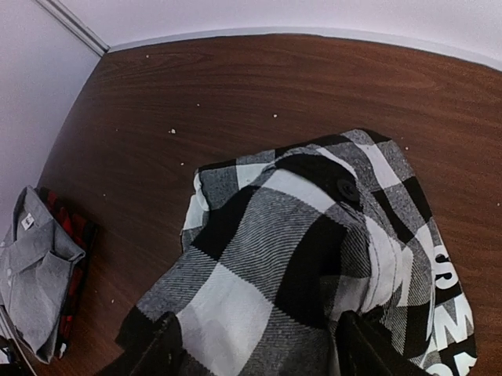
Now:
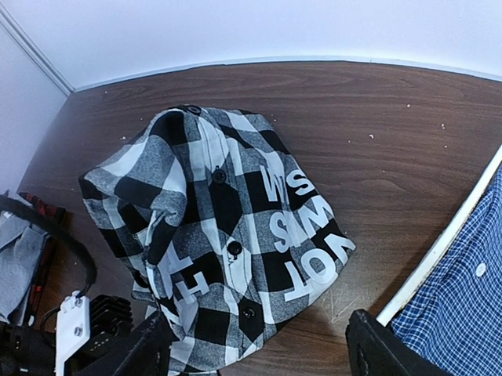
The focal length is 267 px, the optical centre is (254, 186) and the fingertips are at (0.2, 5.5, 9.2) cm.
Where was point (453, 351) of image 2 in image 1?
out of view
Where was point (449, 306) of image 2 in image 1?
out of view
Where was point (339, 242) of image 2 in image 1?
[468, 362]
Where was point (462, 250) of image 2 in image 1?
out of view
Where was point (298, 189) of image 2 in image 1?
[439, 279]
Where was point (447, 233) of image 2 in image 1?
out of view
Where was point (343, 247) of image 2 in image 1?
[470, 367]
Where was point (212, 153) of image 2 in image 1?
[379, 292]
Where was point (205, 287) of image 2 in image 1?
out of view
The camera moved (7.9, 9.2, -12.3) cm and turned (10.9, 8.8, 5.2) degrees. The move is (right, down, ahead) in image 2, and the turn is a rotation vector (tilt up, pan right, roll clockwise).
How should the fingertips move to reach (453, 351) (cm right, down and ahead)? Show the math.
Match in image 1: out of view, so can't triangulate
Depth ≈ 14.6 cm
Right of the camera ≈ 16.3 cm
Down from the camera ≈ 13.6 cm
Offset = (right, down, depth) - fingertips = (16.3, 13.6, 14.6) - (0.2, 5.5, 9.2) = (16.1, 8.1, 5.4) cm
Between the fingers? no
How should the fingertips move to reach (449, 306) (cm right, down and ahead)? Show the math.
Match in image 1: out of view, so can't triangulate
Depth ≈ 15.8 cm
Right of the camera ≈ 15.5 cm
Down from the camera ≈ 9.6 cm
Offset = (right, down, depth) - fingertips = (15.5, 9.6, 15.8) - (0.2, 5.5, 9.2) = (15.3, 4.1, 6.6) cm
Between the fingers? no
